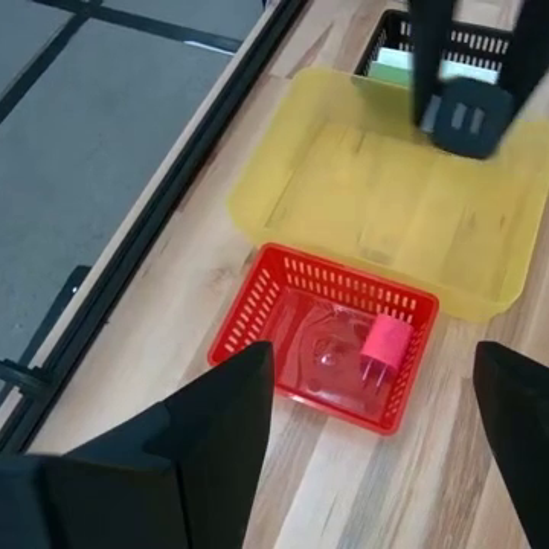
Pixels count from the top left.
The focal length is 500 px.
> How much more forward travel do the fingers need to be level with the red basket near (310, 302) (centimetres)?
31.6
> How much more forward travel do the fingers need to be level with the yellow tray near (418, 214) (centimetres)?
37.9
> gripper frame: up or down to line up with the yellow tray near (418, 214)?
down
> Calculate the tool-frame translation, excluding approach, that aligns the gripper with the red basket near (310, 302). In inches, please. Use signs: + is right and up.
[-1.3, -4.6]
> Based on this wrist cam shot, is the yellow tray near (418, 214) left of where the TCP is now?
no
